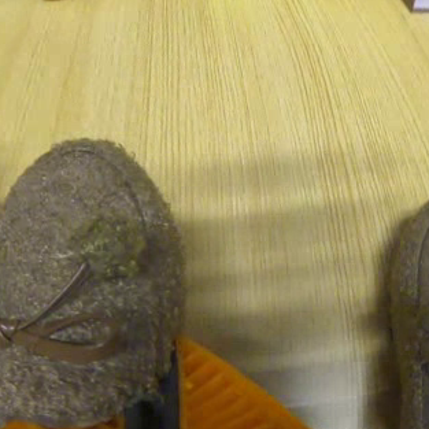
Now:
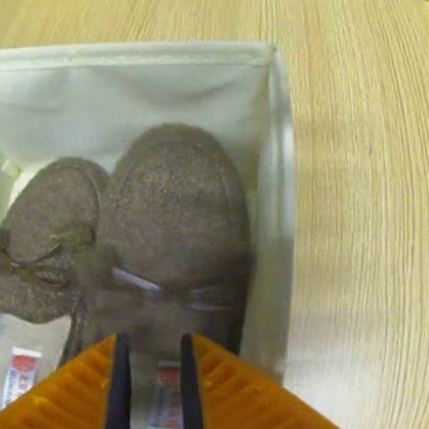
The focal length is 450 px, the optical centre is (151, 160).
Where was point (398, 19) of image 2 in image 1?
[170, 17]
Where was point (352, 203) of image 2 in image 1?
hidden
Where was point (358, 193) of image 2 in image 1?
hidden
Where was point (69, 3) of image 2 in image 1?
out of view
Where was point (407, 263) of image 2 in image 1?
hidden
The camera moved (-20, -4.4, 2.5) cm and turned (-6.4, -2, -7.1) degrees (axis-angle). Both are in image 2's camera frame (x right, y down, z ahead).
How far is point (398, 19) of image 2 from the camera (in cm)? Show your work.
In image 1: (170, 17)
Lens distortion: too large to triangulate
Depth ≈ 40.0 cm
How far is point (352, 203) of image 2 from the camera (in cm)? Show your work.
In image 1: hidden, so can't triangulate
Depth ≈ 32.0 cm
